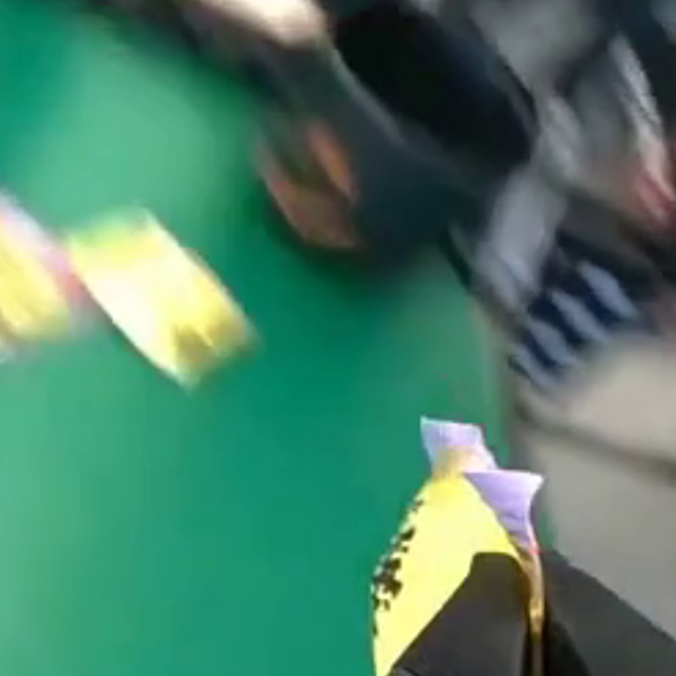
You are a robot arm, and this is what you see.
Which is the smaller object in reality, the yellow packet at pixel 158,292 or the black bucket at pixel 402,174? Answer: The yellow packet.
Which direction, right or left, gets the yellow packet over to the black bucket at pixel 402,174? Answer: Right.
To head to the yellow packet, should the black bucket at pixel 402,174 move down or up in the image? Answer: Down.
